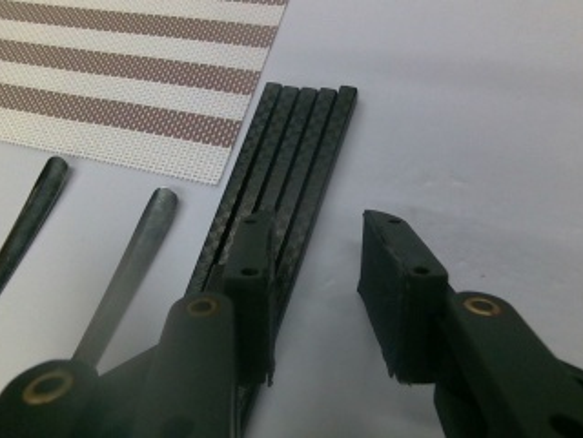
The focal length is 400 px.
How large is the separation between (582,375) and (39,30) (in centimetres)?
22.3

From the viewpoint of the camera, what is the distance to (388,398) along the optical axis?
0.10 m

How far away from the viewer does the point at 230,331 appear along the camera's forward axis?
6.4cm

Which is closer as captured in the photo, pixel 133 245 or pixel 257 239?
pixel 257 239

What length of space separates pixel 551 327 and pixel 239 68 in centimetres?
13.2

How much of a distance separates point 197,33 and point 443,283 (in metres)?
0.14

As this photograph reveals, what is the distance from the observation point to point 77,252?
13.1 cm

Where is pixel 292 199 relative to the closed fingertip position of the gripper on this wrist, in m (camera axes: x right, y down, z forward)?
(-0.007, -0.014, 0.010)

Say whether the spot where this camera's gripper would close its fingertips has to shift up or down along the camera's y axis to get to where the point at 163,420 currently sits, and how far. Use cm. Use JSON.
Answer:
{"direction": "down", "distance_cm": 1.6}

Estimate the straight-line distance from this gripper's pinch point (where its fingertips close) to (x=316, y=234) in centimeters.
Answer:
1.1

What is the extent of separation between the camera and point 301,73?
0.15 metres

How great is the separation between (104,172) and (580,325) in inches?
6.09

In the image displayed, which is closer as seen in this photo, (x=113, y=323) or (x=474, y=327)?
(x=474, y=327)

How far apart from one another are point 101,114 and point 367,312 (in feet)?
0.40

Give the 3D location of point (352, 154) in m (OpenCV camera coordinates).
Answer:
(0.020, -0.021, 0.131)

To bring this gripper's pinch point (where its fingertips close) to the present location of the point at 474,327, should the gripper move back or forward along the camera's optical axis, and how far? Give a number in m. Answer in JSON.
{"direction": "back", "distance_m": 0.048}

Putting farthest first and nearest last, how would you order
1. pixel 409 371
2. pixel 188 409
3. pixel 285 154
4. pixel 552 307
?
1. pixel 285 154
2. pixel 552 307
3. pixel 409 371
4. pixel 188 409

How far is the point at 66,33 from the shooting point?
171 mm

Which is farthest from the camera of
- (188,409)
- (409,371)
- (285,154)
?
(285,154)

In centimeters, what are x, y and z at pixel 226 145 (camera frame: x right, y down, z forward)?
(-2.3, -2.6, 13.8)

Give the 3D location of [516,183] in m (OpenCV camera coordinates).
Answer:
(0.068, -0.011, 0.120)

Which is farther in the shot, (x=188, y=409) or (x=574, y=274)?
(x=574, y=274)

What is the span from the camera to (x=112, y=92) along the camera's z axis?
155 millimetres

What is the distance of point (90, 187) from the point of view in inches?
5.51

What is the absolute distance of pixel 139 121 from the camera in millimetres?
147

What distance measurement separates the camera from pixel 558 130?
0.12 metres

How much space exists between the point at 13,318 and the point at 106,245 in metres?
0.04
